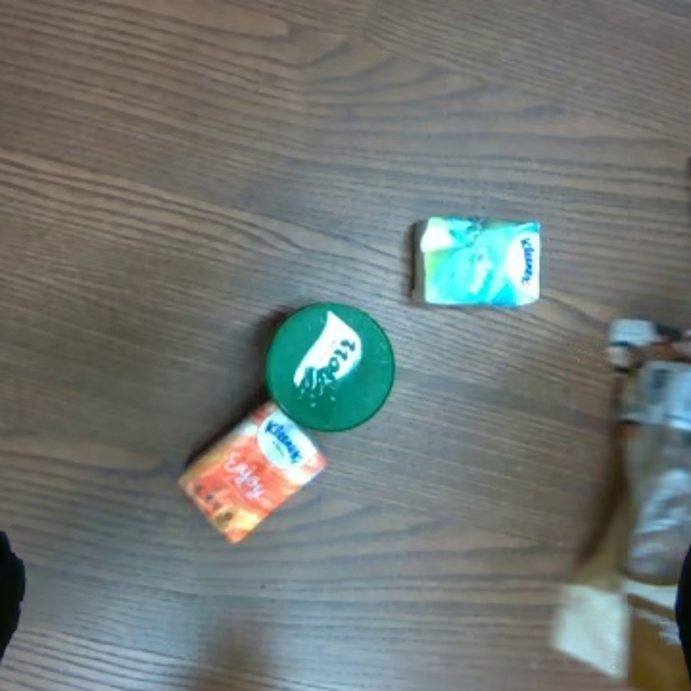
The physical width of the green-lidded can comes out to 6.3 centimetres.
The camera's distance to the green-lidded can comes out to 30.8 centimetres.
